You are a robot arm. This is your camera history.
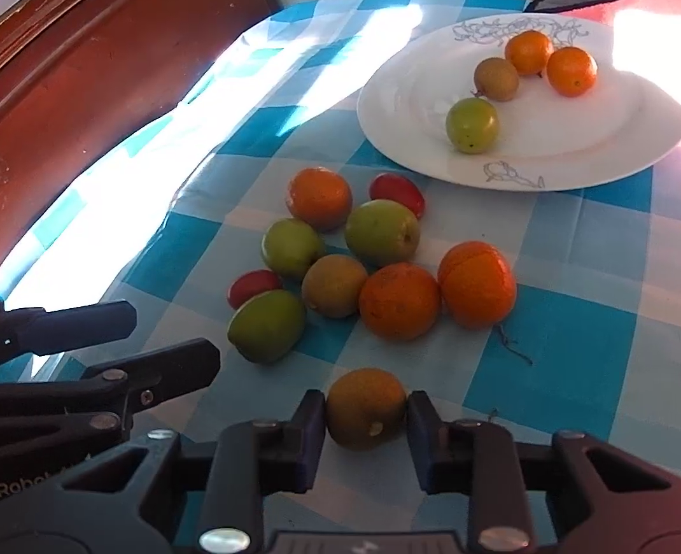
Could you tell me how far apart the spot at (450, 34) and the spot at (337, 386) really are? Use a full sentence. Taking depth into account, the spot at (450, 34) and the spot at (337, 386) are 0.287 m apart.
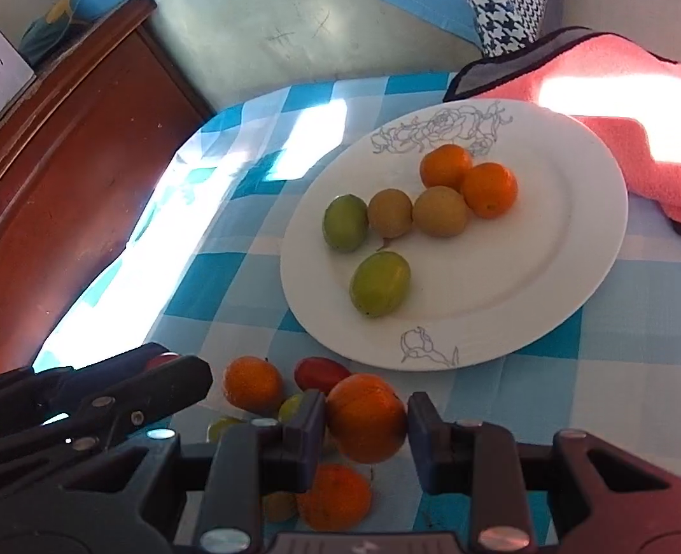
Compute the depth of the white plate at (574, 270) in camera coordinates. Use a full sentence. The z-distance from the camera to the white plate at (574, 270) is 0.202 m.
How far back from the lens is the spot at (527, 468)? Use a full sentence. As far as I can tell, the spot at (527, 468) is 0.084 m from the camera.
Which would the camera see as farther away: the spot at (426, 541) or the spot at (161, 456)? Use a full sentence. Of the spot at (426, 541) and the spot at (161, 456), the one farther from the camera is the spot at (161, 456).
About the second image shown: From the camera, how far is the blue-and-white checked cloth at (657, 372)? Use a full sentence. The z-distance from the camera to the blue-and-white checked cloth at (657, 372) is 0.169 m.
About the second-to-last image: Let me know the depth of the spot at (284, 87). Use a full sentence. Along the camera's viewing axis, the spot at (284, 87) is 0.364 m out.
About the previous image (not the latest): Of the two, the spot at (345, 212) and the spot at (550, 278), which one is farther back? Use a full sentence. Of the spot at (345, 212) and the spot at (550, 278), the camera is farther from the spot at (345, 212).
